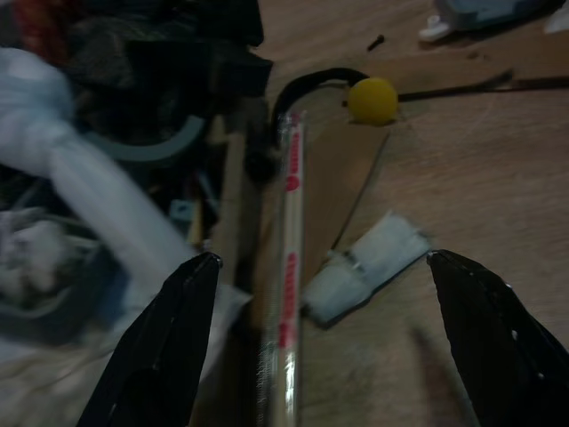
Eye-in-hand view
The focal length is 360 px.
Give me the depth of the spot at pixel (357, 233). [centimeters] 20.3
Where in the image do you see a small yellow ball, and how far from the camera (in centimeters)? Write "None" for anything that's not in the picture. (372, 100), 24.0 cm
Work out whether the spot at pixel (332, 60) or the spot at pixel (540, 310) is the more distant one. spot at pixel (332, 60)
